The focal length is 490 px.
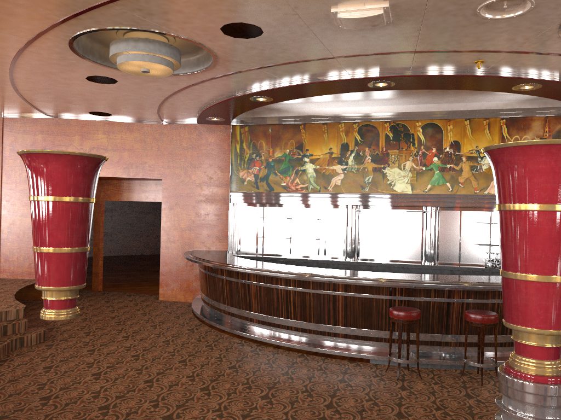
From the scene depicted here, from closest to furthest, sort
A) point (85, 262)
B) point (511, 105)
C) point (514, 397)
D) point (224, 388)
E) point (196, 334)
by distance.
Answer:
point (514, 397), point (85, 262), point (224, 388), point (196, 334), point (511, 105)

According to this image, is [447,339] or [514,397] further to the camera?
[447,339]

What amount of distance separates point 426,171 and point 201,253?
169 inches

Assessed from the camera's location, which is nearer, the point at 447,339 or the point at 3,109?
the point at 447,339

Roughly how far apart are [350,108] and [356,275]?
401cm

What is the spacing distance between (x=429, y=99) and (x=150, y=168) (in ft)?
17.9

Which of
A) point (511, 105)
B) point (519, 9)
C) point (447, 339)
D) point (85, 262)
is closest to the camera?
point (85, 262)

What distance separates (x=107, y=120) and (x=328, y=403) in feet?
24.1

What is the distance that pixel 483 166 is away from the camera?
27.5 feet

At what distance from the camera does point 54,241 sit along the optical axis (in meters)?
2.14

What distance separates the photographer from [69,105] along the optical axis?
8.53 meters

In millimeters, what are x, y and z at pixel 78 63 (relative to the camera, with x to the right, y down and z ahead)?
(-2523, -1916, 6071)

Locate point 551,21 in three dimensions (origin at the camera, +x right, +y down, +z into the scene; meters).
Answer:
(2.47, -1.78, 4.42)

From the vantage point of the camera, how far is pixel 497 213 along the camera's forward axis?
1.69m

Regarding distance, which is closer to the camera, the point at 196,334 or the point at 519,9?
the point at 519,9

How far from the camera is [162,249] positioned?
9.80 m

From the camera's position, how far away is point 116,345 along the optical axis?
6409 millimetres

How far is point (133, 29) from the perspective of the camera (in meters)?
4.87

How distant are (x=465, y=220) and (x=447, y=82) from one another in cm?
321

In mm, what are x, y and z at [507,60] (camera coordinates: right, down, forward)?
(2592, -1781, 5545)

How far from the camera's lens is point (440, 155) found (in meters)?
8.59

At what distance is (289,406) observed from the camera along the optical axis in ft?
14.8

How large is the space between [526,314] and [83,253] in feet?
6.01
